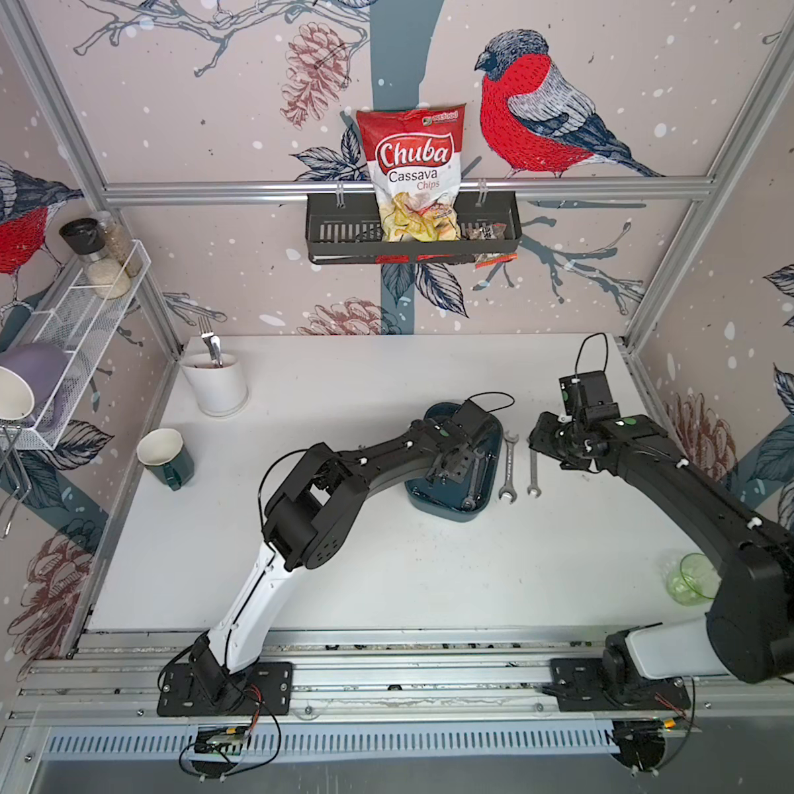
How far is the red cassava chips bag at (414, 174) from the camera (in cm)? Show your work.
True span ≈ 16.0 cm
Edge pixels: (368, 178), (459, 171)
Span in the image = sqrt((459 - 368)^2 + (178 - 171)^2) = 91 px
Focal length ≈ 480 px
Distance from the camera = focal length * true span / span in the image = 480 * 16.0 / 91 = 84.4 cm
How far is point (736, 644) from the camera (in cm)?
44.3
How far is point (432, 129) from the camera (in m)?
0.803
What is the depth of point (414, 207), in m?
0.875
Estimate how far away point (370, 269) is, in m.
1.139
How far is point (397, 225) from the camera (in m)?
0.885
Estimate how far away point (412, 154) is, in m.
0.814
